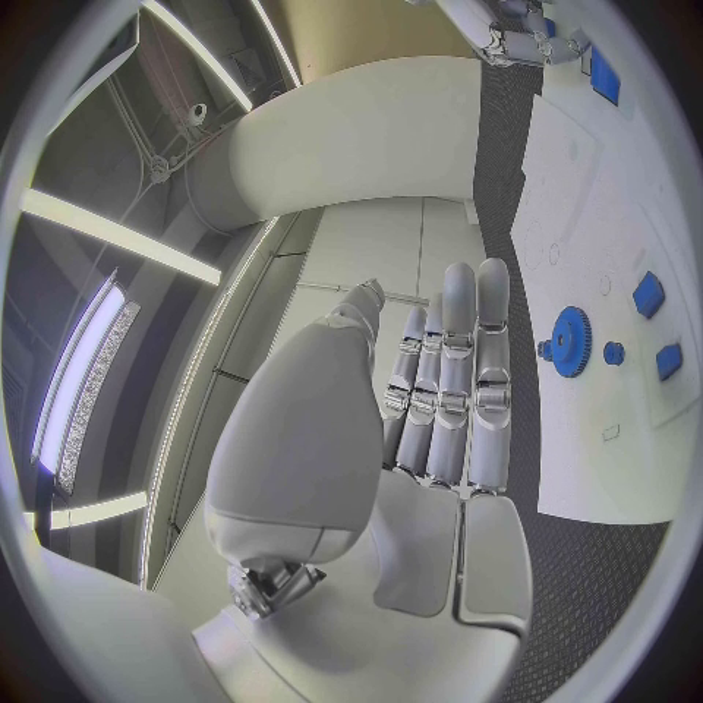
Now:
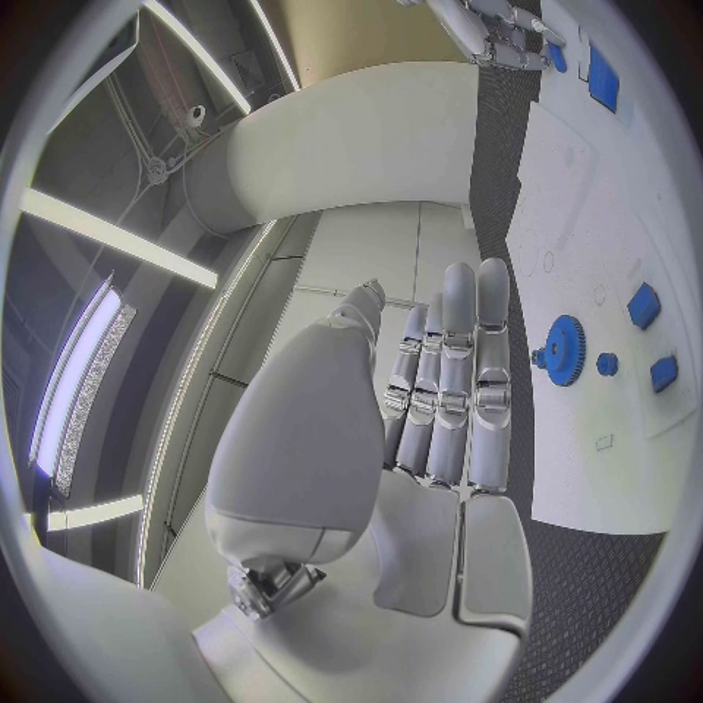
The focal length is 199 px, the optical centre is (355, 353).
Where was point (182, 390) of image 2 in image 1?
[186, 386]
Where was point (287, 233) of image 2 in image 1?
[290, 230]
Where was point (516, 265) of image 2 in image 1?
[521, 258]
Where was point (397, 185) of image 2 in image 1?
[400, 180]
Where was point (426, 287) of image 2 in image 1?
[430, 283]
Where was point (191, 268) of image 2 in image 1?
[194, 265]
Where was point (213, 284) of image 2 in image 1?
[216, 281]
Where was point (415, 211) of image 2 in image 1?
[418, 207]
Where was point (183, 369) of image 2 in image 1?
[187, 367]
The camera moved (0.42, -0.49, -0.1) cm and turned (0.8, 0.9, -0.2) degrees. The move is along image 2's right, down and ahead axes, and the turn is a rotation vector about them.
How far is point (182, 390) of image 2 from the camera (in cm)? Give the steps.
In image 1: (186, 386)
Lens distortion: too large to triangulate
Depth by eye ≈ 122.0 cm
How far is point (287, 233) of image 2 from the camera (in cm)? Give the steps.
In image 1: (290, 230)
Lens distortion: too large to triangulate
Depth by eye ≈ 219.3 cm
